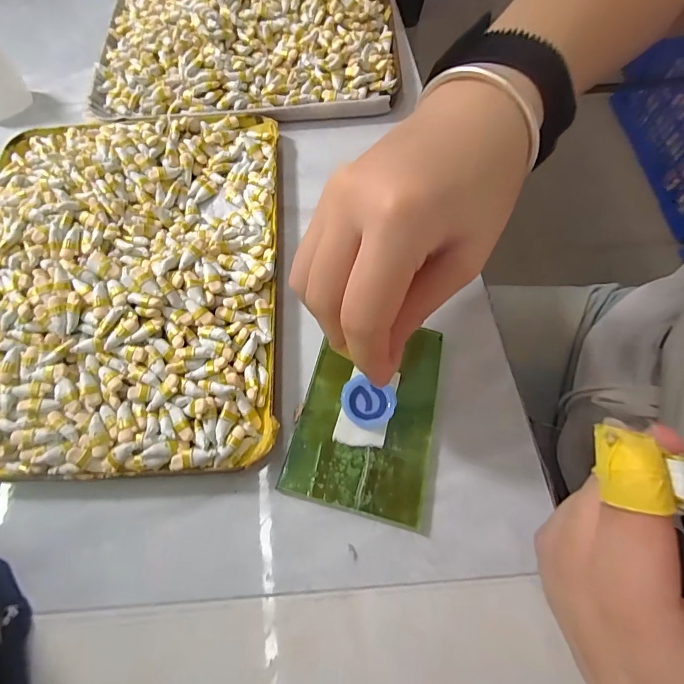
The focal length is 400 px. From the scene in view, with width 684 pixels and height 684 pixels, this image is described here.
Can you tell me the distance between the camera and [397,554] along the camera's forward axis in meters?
0.189

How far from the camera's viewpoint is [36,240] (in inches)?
8.32

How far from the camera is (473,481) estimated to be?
20.4 cm

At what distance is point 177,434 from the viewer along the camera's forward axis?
0.189 metres

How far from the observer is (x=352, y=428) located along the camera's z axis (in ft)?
0.662

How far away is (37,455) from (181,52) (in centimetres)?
29.5

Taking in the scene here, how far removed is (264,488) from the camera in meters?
0.195

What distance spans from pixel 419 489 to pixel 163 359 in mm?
145

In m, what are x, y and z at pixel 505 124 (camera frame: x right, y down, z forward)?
(0.062, -0.085, 0.160)

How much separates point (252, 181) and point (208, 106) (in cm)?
8.0

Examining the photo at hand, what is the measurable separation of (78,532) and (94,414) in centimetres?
5.6

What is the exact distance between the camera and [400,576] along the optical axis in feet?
0.609

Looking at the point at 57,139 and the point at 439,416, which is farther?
the point at 57,139

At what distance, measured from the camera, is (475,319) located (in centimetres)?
23.4

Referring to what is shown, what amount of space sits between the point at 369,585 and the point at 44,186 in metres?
0.297

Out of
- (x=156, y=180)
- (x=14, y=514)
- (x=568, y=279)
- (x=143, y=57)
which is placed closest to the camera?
(x=14, y=514)

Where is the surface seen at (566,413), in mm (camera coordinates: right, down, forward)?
(190, 61, 366)

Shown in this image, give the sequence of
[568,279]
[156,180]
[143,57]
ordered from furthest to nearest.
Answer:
[568,279]
[143,57]
[156,180]

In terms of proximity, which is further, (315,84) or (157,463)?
(315,84)

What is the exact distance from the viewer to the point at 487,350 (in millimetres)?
230

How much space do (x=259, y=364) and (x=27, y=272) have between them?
144 millimetres

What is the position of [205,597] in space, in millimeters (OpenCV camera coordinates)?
(-64, 117, 178)

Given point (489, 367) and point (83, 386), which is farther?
point (489, 367)
